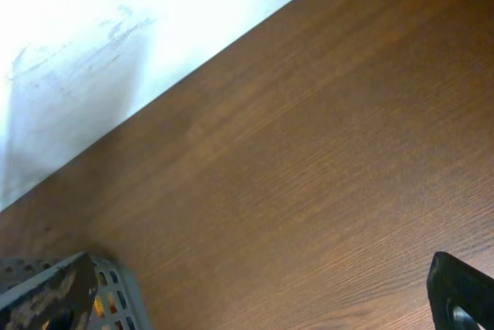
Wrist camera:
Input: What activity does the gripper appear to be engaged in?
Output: Moving above a tabletop
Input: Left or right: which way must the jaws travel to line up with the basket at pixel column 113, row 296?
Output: Left
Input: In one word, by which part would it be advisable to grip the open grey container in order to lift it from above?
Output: Rim
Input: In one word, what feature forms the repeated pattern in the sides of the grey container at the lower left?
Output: Holes
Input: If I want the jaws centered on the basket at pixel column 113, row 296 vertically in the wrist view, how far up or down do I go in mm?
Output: Down by 286 millimeters
